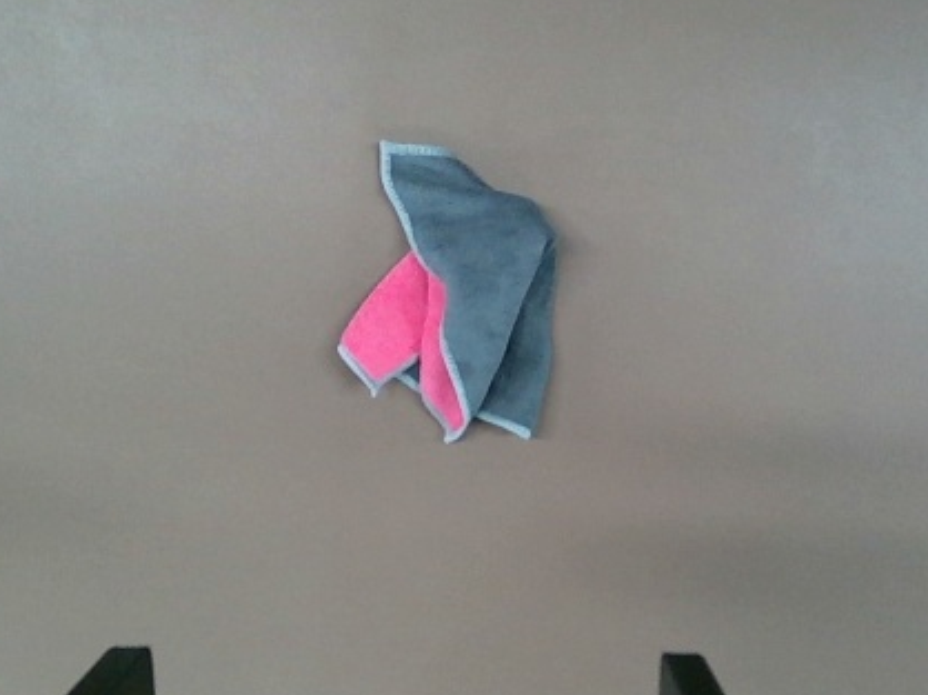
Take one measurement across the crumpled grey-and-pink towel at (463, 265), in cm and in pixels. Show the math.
Physical size ≈ 15.7 cm
Edges: (432, 415), (481, 180)
Size in pixels = √((481 - 432)² + (415 - 180)²) = 240 px
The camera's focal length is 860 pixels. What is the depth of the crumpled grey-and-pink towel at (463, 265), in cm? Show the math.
Distance = focal length × physical size / size in pixels = 860 × 15.7 / 240 = 56.3 cm
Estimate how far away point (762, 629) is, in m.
0.61
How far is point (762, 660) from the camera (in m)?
0.61
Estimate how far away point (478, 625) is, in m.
0.61
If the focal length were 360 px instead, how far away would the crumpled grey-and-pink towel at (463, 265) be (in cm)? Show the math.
Distance = focal length × physical size / size in pixels = 360 × 15.7 / 240 = 23.6 cm
